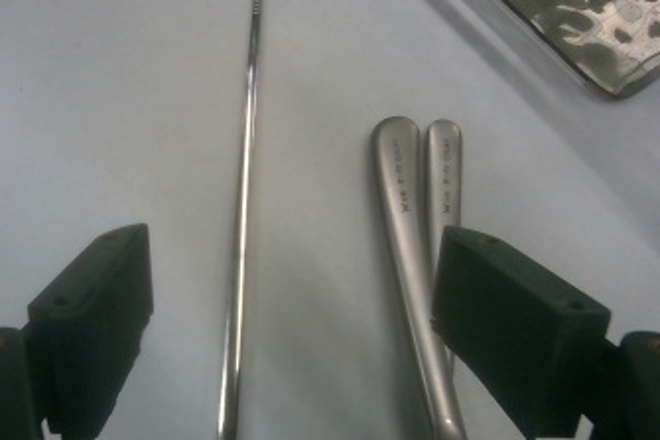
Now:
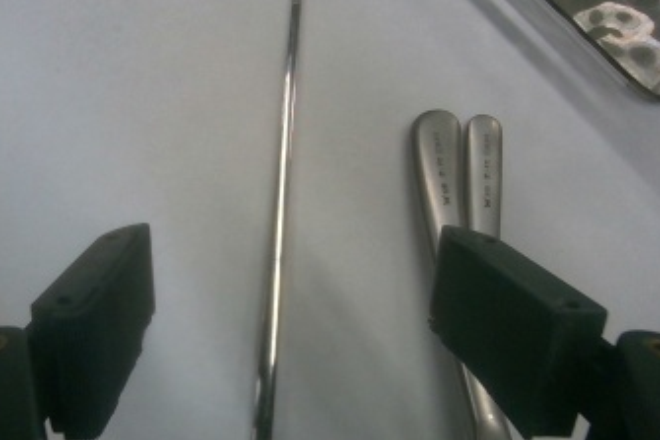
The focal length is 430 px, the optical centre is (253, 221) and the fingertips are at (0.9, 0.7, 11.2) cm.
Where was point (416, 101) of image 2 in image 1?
[376, 108]
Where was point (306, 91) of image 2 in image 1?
[267, 102]
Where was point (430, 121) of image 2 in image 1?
[390, 128]
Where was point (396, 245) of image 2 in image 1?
[358, 253]
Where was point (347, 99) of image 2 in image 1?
[308, 109]
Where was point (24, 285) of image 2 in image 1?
out of view
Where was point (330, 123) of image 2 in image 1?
[291, 133]
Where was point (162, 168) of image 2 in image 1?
[127, 184]
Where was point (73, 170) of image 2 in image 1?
[39, 190]
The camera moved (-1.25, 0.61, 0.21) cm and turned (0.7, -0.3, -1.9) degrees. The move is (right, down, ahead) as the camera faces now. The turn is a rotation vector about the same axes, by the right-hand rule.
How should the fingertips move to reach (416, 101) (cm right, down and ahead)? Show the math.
Same point in image 1: (376, 108)
Lens distortion: small
With the camera's turn undone = (376, 108) rotated by (-0.7, 0.3, 1.9) degrees = (382, 118)
Disparity in x = 382 - 416 = -34 px
Pixels from centre = 382 - 253 = 129 px
Depth = (focal length * move right - pixels from centre * move ahead) / disparity = (430 * (-1.25) - 129 * 0.21) / (-34) = (-537.5 - 27.09) / (-34) = -564.59 / (-34) = 16.6 cm
Right of the camera = (x - centre x) * depth / focal length = (416 - 253) * 16.6 / 430 = 6.3 cm
Down from the camera = (y - centre y) * depth / focal length = (101 - 221) * 16.6 / 430 = -4.6 cm
From the fingertips = (right, down, depth) - fingertips = (6.3, -4.6, 16.6) - (0.9, 0.7, 11.2) = (5.4, -5.3, 5.4) cm
Is that point where the fingertips would close? no
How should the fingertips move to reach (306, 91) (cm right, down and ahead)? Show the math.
Same point in image 1: (267, 102)
Lens distortion: small
With the camera's turn undone = (267, 102) rotated by (-0.7, 0.3, 1.9) degrees = (273, 108)
Disparity in x = 273 - 306 = -33 px
Pixels from centre = 273 - 253 = 20 px
Depth = (focal length * move right - pixels from centre * move ahead) / disparity = (430 * (-1.25) - 20 * 0.21) / (-33) = (-537.5 - 4.2) / (-33) = -541.7 / (-33) = 16.4 cm
Right of the camera = (x - centre x) * depth / focal length = (306 - 253) * 16.4 / 430 = 2.0 cm
Down from the camera = (y - centre y) * depth / focal length = (91 - 221) * 16.4 / 430 = -5.0 cm
From the fingertips = (right, down, depth) - fingertips = (2.0, -5.0, 16.4) - (0.9, 0.7, 11.2) = (1.1, -5.7, 5.2) cm
Is that point where the fingertips would close? no
